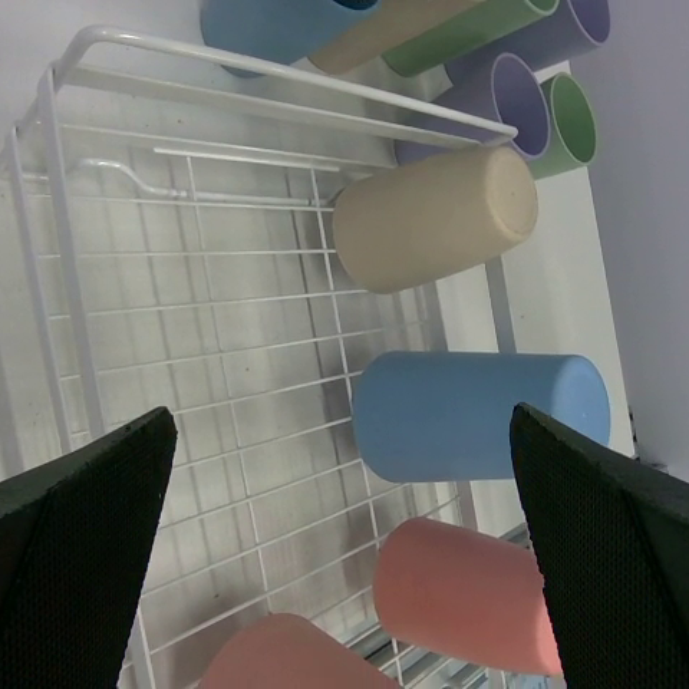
<question>If the green cup at 560,89 were picked up and set down right beside the blue cup at 432,409, would it have moved mostly toward the camera or away from the camera?</question>
<answer>toward the camera</answer>
<question>If a wipe transition reveals the image starting from the left edge, is the gripper revealed after or before the green cup at 560,89?</question>
<answer>before</answer>
<question>Sorting the blue cup at 432,409 and the purple cup at 516,106 by pixel row counted from the top, smallest first, which ends up first in the list: the purple cup at 516,106 or the blue cup at 432,409?</question>
<answer>the purple cup</answer>
<question>Suppose someone mistakenly exchanged the positions of the blue cup at 432,409 and the green cup at 560,89. Would the green cup at 560,89 end up on the right or left of the blue cup at 432,409 from this camera's view?</question>
<answer>left</answer>
<question>If you cropped rows off the bottom of the photo one at a time, which of the blue cup at 432,409 or the green cup at 560,89 would disappear first?</question>
<answer>the blue cup</answer>
<question>If the blue cup at 432,409 gets picked up only if it is not farther from the camera than the green cup at 560,89, does the blue cup at 432,409 get picked up?</question>
<answer>yes</answer>
